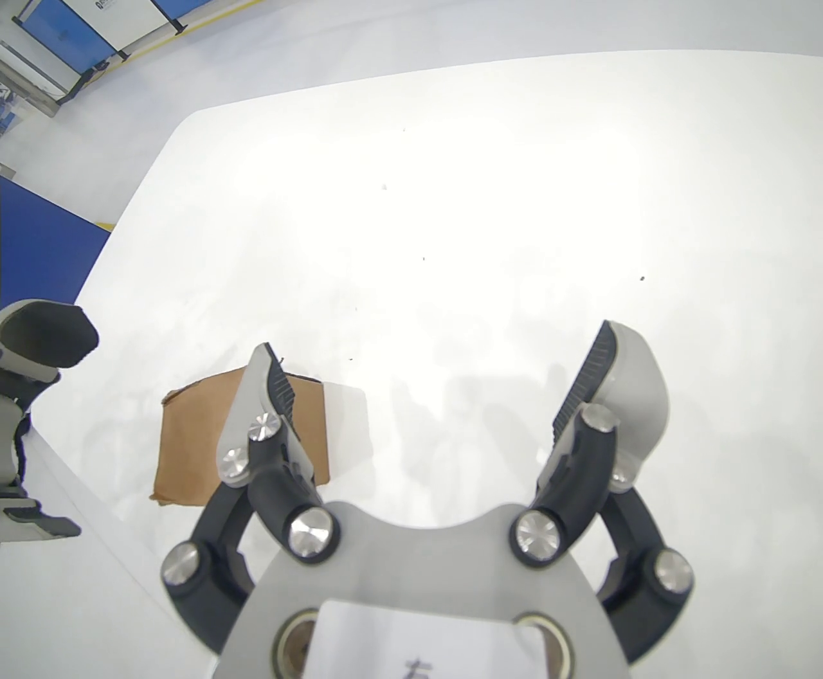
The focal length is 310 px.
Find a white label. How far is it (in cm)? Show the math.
Position in the image: (355, 640)
Edge pixels: (312, 639), (542, 639)
Span in pixels = 542 - 312 = 230 px
Actual span: about 3.4 cm
Depth = focal length * actual span / span in pixels = 310 * 3.4 / 230 = 4.6 cm
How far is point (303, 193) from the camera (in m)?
0.364
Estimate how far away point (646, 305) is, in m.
0.210
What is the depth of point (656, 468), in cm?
18.0
